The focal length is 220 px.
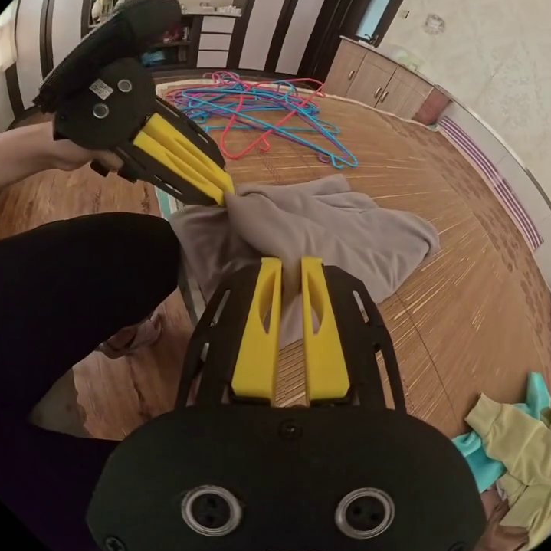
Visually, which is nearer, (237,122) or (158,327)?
(237,122)

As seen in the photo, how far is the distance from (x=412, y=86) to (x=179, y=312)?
6.752ft

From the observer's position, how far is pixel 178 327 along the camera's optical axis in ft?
2.494

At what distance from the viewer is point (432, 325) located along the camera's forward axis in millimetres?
332

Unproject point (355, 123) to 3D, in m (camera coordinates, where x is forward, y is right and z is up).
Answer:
(0.661, 0.299, 0.574)

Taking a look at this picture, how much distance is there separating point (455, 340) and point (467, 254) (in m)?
0.316

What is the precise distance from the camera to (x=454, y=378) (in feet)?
0.971

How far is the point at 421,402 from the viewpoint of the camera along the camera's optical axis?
0.261 metres

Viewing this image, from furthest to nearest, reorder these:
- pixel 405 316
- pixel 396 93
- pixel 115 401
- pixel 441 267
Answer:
pixel 396 93, pixel 115 401, pixel 441 267, pixel 405 316

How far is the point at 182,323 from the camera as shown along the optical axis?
770 millimetres

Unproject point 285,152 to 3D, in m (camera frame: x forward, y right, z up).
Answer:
(0.434, 0.020, 0.272)

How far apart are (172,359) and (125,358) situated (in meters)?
0.183

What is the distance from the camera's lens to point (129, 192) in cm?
97.0

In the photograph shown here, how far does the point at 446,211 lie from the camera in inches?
21.81

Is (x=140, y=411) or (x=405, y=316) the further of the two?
(x=140, y=411)

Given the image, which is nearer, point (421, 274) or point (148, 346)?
point (421, 274)

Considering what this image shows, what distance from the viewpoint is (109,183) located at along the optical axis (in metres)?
0.960

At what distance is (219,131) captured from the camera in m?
0.416

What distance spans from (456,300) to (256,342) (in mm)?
519

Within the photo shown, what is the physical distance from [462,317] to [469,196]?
31.58 inches

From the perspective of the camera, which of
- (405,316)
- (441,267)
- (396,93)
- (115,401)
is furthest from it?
(396,93)

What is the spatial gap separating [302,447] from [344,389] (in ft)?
0.077

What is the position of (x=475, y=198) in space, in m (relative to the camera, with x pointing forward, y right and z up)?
(0.777, 1.043, 0.389)
